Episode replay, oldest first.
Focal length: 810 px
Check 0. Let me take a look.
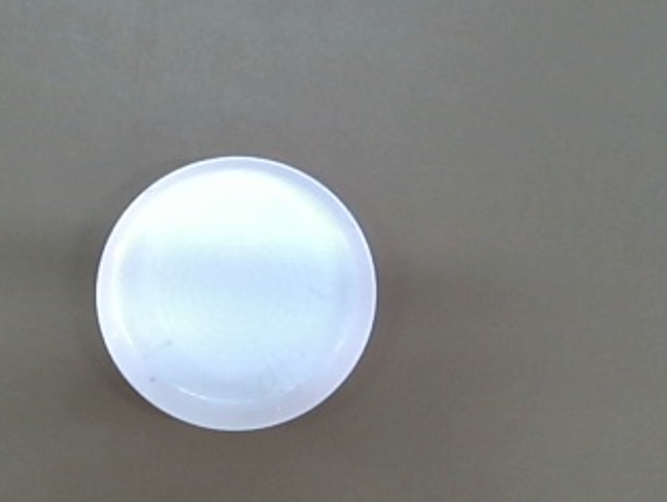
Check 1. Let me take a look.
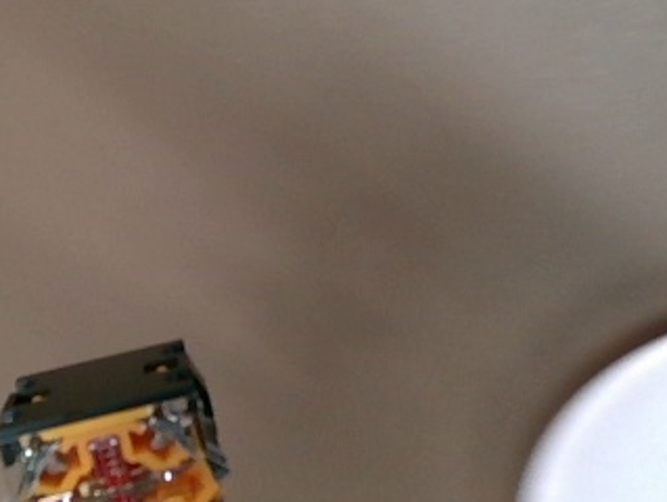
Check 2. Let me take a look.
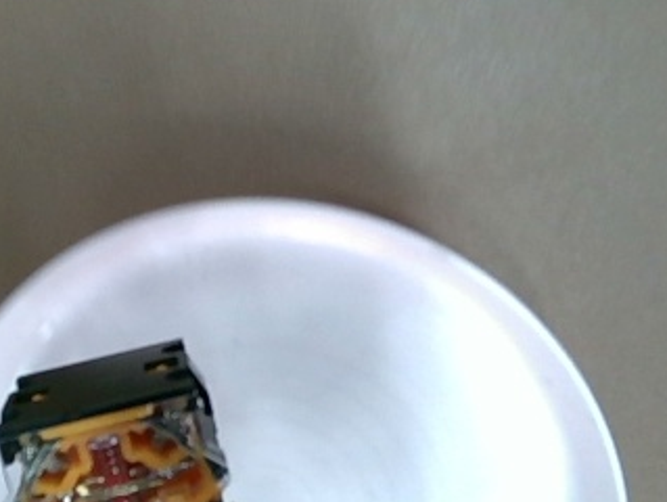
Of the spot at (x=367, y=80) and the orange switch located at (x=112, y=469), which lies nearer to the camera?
the orange switch located at (x=112, y=469)

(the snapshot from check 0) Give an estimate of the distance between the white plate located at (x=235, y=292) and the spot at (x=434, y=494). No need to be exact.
approximately 209 mm

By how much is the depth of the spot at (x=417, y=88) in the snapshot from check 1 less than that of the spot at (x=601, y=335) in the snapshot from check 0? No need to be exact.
287 mm

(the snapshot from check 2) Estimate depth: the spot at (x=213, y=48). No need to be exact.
approximately 205 mm

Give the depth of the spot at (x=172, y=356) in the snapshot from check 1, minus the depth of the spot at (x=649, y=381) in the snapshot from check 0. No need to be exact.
-460 mm

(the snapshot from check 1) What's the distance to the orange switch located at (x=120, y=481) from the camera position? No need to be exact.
approximately 123 mm

